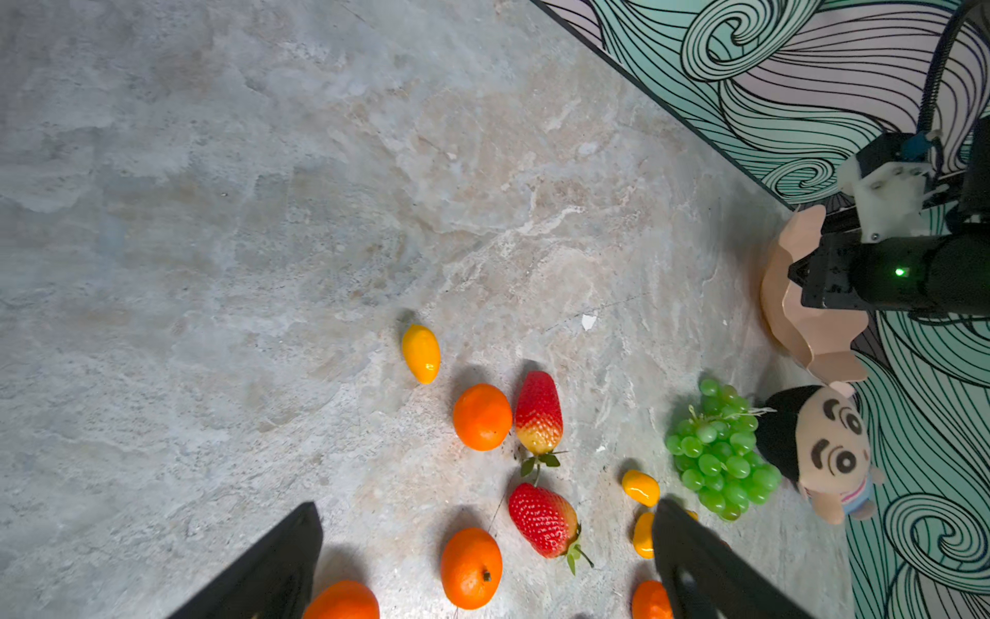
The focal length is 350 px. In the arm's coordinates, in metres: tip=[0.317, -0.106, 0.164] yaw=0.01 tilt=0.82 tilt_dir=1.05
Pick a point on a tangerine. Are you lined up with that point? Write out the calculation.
Tangerine: at (472, 555)
Going straight down, the gripper lands at: (373, 445)
Gap right in the picture ≈ 0.061 m
Gap up in the picture ≈ -0.064 m
Picture right, in the arm's axes = (cos(yaw), sin(yaw)) = (cos(0.01), sin(0.01)) = (1.000, 0.010)
Picture up, in the arm's axes = (-sin(yaw), cos(yaw)) = (-0.010, 1.000)
Move = gap right × picture right + gap up × picture up = 0.061 × (1.000, 0.010) + (-0.064) × (-0.010, 1.000) = (0.062, -0.063) m
Target = tip + move = (0.317, -0.106) + (0.062, -0.063) = (0.379, -0.169) m
Length of the move = √(0.062² + (-0.063)²) = 0.088 m
Lined up (within 0.02 m)? 0.088 ≥ 0.02, so no
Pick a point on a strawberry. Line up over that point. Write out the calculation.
Strawberry: at (541, 512)
Going straight down, the gripper lands at: (373, 445)
Gap right in the picture ≈ 0.118 m
Gap up in the picture ≈ -0.048 m
Picture right, in the arm's axes = (cos(yaw), sin(yaw)) = (cos(0.01), sin(0.01)) = (1.000, 0.010)
Picture up, in the arm's axes = (-sin(yaw), cos(yaw)) = (-0.010, 1.000)
Move = gap right × picture right + gap up × picture up = 0.118 × (1.000, 0.010) + (-0.048) × (-0.010, 1.000) = (0.118, -0.047) m
Target = tip + move = (0.317, -0.106) + (0.118, -0.047) = (0.435, -0.153) m
Length of the move = √(0.118² + (-0.047)²) = 0.127 m
Lined up already (within 0.02 m)? 0.127 ≥ 0.02, so no
